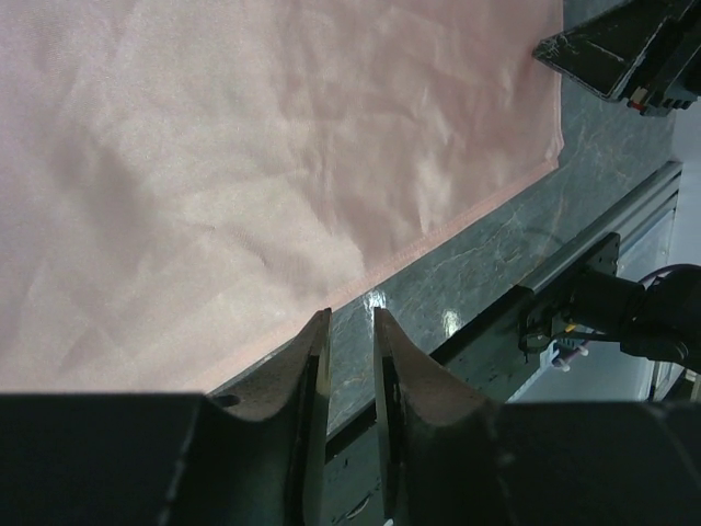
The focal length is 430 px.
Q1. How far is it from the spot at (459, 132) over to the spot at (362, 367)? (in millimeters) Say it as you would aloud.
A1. one hundred eighty-two millimetres

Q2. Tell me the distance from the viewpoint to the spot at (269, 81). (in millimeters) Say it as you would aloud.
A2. two hundred ten millimetres

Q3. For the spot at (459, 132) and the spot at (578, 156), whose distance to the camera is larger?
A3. the spot at (578, 156)

